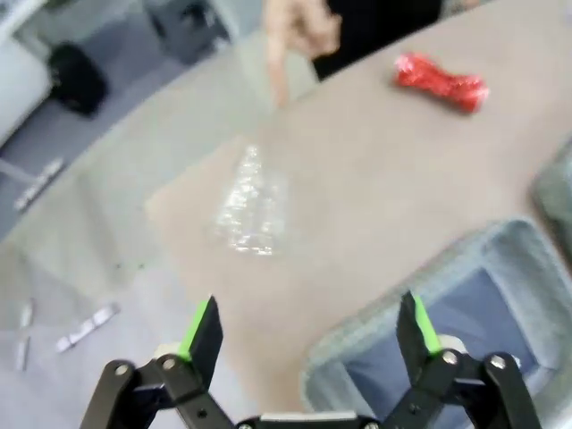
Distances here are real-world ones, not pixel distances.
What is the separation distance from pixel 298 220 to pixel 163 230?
18.3cm

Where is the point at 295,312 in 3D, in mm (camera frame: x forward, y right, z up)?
(364, 6, -107)

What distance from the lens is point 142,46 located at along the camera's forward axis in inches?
69.02

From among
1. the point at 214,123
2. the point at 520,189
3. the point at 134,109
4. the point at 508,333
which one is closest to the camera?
the point at 508,333

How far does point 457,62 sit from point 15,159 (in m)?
2.597

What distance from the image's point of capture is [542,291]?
28.9 cm

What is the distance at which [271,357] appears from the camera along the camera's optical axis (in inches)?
13.97

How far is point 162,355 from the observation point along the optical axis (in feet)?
0.330

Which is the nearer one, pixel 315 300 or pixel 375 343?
pixel 375 343

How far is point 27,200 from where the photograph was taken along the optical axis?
159.6 cm

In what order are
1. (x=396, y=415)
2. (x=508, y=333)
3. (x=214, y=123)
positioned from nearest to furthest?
1. (x=396, y=415)
2. (x=508, y=333)
3. (x=214, y=123)

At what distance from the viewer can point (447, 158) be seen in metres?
0.381

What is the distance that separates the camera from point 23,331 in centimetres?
137.5

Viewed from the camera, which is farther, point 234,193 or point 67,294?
point 67,294

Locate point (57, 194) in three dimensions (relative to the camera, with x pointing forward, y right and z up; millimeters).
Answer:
(1562, -1371, 150)

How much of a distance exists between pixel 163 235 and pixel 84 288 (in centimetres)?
134.0

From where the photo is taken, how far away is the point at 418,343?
0.105m

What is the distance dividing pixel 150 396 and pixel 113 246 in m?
1.547

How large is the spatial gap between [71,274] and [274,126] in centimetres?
155.0

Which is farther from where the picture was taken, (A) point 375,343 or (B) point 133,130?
(B) point 133,130

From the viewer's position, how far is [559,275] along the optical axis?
0.803 ft

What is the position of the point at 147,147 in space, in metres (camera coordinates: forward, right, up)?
(1.517, -0.731, 0.371)

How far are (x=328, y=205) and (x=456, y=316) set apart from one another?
0.203 metres
